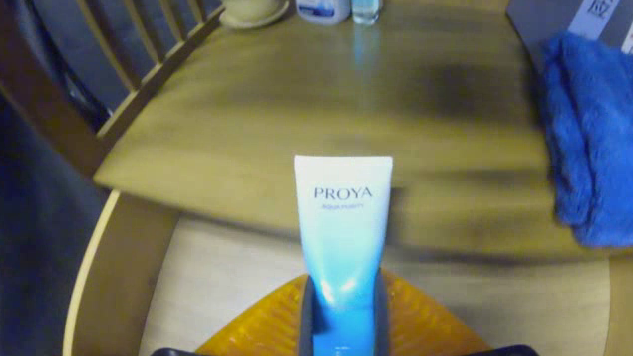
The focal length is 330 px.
**Question:** What depth does the camera see the wooden countertop at (318,102) at? Report lengths in centimetres. Roughly is fine. Write numbers in words.
**Answer:** twenty-seven centimetres

**Question:** distance from the point at (175,135) to the wooden countertop at (318,102)? Report lengths in centimetres. Roughly is fine. Write numbers in words.
**Answer:** thirteen centimetres

**Question:** Check whether the distance from the camera to the point at (169,287) exceeds 20 centimetres. (Y/N)
**Answer:** Y

**Question:** What's the camera's distance to the saucer at (257,22)? Report lengths in centimetres. Roughly is fine. Write numbers in words.
**Answer:** thirty-five centimetres

